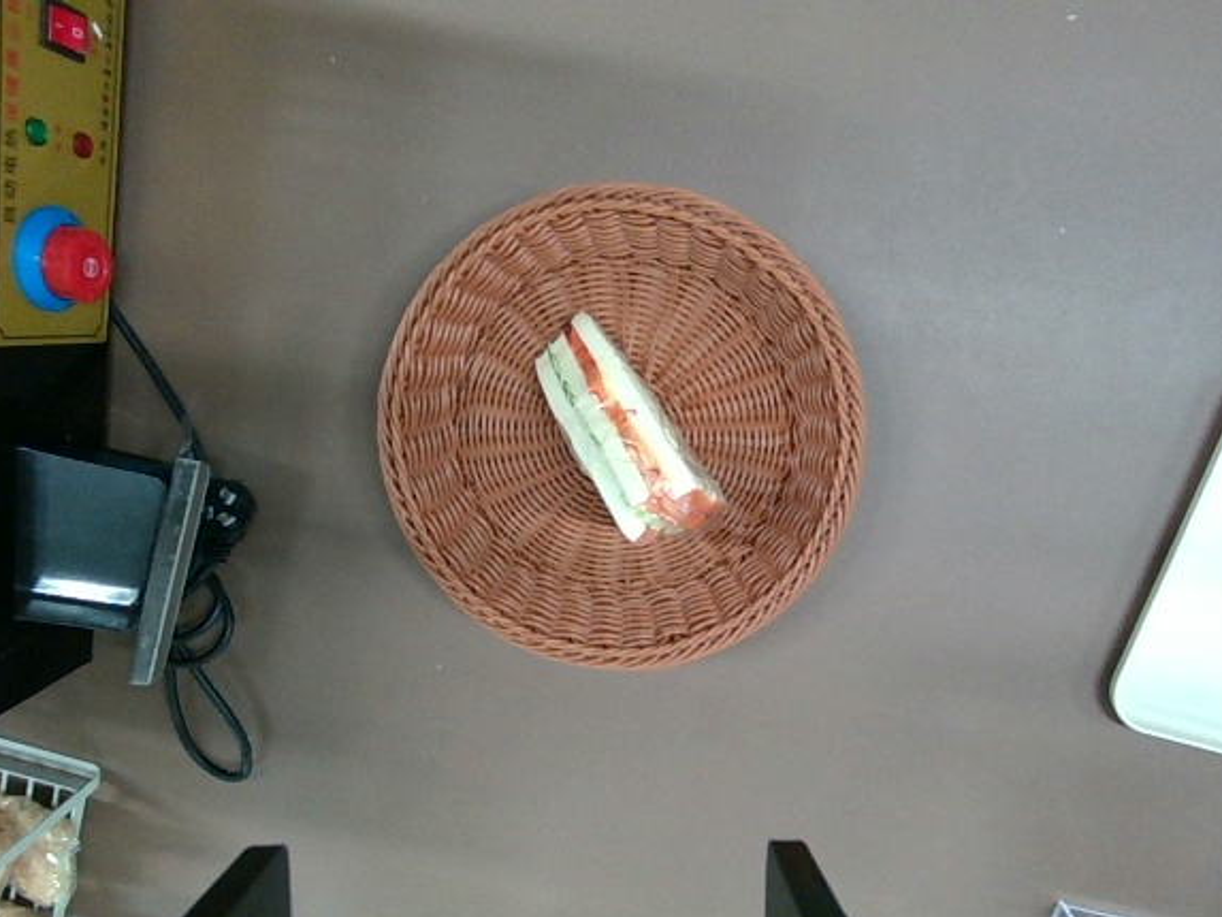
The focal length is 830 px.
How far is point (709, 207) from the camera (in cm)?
47.4
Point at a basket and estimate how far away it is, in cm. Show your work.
Pixel: (713, 310)
Endpoints: (451, 254), (794, 598)
Size in pixels = sqrt((794 - 451)^2 + (598 - 254)^2) = 486 px
Actual size ≈ 29.5 cm
Distance from the camera = focal length * actual size / size in pixels = 830 * 29.5 / 486 = 50.4 cm
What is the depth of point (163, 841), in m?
0.635
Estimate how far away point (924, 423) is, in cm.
54.7
